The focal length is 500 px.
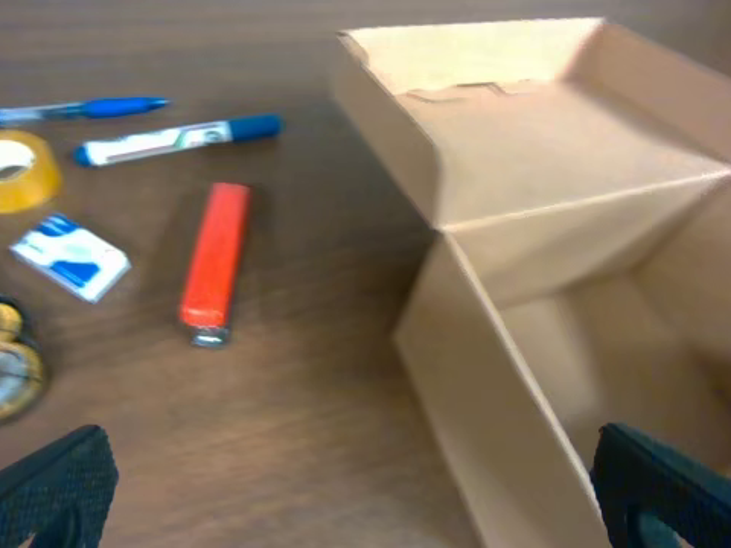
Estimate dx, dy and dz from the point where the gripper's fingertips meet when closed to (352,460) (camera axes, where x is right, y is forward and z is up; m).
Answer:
(-0.005, 0.158, -0.062)

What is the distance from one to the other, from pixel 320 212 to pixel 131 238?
121 millimetres

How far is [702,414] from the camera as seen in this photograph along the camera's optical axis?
30.2 cm

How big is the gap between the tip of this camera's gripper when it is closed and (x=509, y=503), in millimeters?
145

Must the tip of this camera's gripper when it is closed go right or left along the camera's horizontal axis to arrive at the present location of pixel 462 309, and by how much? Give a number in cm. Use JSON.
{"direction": "right", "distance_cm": 4.3}

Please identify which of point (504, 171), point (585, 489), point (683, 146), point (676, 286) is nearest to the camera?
point (585, 489)

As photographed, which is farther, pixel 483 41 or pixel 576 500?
pixel 483 41

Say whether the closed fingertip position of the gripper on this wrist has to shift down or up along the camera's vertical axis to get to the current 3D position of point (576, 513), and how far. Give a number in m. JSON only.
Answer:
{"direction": "down", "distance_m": 0.048}

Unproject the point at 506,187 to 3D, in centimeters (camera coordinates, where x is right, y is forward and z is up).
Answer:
(6.9, 24.4, 4.2)

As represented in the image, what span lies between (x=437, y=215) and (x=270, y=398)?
132mm

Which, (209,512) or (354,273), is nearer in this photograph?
(209,512)

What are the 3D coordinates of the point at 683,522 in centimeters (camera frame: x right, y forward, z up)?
(4.6, 7.2, -3.6)

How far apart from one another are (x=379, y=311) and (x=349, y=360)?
0.04 metres

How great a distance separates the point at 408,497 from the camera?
0.25 metres

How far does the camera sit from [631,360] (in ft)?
1.03

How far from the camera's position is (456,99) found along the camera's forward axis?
0.31 metres

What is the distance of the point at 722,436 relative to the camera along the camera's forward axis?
296 millimetres

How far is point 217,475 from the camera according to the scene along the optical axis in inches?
9.37

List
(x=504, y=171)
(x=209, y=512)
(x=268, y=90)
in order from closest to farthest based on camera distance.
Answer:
(x=209, y=512)
(x=504, y=171)
(x=268, y=90)

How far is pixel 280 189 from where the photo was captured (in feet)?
1.13

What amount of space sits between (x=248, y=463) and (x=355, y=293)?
0.12 m

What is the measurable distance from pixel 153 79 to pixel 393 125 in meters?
0.25

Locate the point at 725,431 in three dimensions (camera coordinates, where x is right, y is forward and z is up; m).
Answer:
(0.218, 0.298, -0.095)

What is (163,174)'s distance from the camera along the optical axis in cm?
33.5

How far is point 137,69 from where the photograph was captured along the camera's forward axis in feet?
1.28

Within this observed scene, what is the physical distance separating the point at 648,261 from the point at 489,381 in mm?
203

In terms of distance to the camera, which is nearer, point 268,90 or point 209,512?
point 209,512
